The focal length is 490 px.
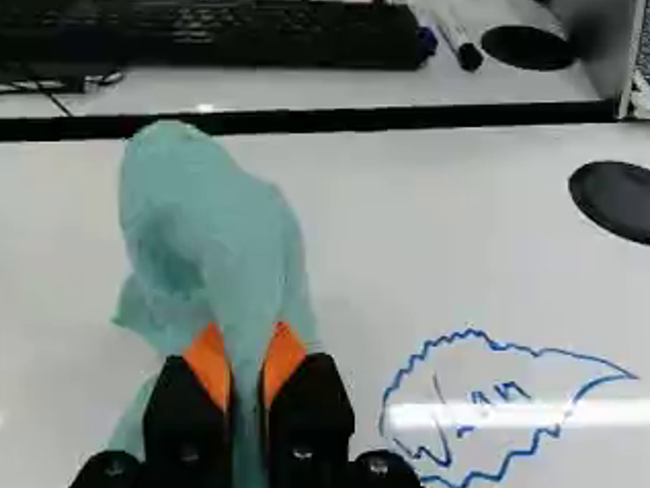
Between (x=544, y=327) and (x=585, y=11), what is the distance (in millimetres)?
331

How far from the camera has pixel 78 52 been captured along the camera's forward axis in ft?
1.406

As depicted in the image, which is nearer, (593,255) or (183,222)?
(183,222)

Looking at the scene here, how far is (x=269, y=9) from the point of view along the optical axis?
50.0 cm

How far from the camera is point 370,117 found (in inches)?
17.68

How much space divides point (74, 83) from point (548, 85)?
17.15 inches

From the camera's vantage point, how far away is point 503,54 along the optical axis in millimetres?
530

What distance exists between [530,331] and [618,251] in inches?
4.15

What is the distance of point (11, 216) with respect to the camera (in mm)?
323

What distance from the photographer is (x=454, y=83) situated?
0.489 metres

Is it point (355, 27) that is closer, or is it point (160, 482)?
point (160, 482)

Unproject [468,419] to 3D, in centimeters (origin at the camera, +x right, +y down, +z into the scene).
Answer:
(7.4, 9.2, 27.1)

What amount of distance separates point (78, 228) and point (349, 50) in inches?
11.79

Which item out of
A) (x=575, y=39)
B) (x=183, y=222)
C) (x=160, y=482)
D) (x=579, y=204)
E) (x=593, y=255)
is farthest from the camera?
(x=575, y=39)

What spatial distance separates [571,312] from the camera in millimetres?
328

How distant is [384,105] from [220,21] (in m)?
0.178

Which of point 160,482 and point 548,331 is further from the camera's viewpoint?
point 548,331

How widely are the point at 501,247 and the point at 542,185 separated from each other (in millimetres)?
81

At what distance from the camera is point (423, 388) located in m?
0.279

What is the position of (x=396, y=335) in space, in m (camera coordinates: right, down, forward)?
(0.041, 0.054, 0.299)

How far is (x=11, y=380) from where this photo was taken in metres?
0.244

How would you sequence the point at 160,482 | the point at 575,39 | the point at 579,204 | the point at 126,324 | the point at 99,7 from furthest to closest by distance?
the point at 575,39 → the point at 99,7 → the point at 579,204 → the point at 126,324 → the point at 160,482

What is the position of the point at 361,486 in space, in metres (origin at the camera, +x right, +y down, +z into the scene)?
(0.009, 0.060, 0.121)
